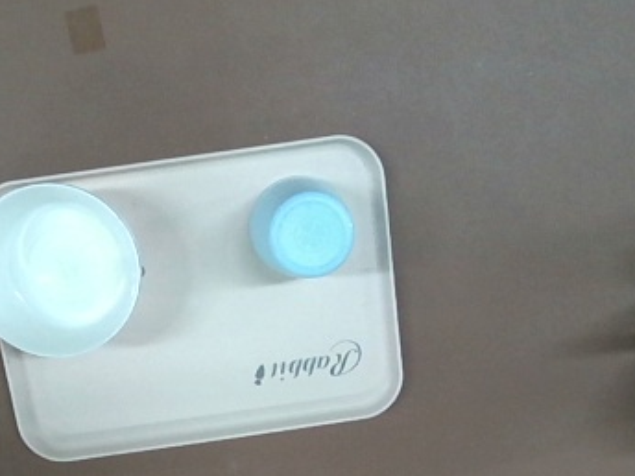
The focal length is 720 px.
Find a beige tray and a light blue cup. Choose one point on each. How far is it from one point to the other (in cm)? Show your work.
Beige tray: pixel (198, 419), depth ≈ 57.6 cm
Light blue cup: pixel (303, 231), depth ≈ 45.5 cm
Gap across the image ≈ 15.2 cm
Depth gap = 57.6 − 45.5 = 12.1 cm
Total distance = √(gap across the image² + depth gap²) = √(15.2² + 12.1²) = 19.4 cm
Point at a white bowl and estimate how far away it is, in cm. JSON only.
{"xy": [52, 268], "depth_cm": 53.0}
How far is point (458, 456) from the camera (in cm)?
59.3
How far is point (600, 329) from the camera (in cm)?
57.5
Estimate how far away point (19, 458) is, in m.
0.579
